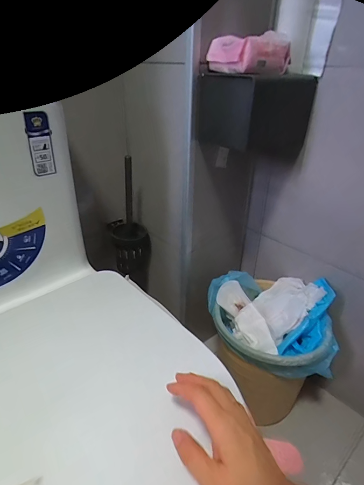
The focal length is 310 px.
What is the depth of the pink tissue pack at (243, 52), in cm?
56.3
